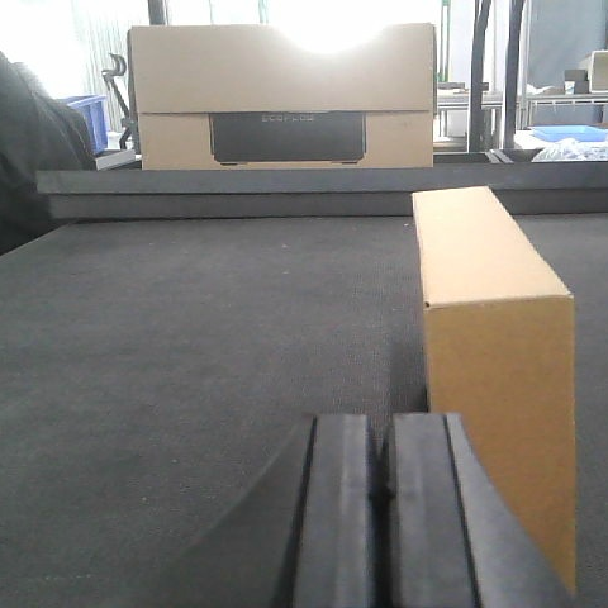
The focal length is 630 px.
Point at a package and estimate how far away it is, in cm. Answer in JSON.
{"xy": [495, 342], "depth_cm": 23.1}
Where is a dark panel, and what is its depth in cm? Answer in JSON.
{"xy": [289, 138], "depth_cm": 100.5}
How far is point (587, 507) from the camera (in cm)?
34.7
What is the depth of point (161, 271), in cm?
77.4
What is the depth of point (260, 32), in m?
0.97
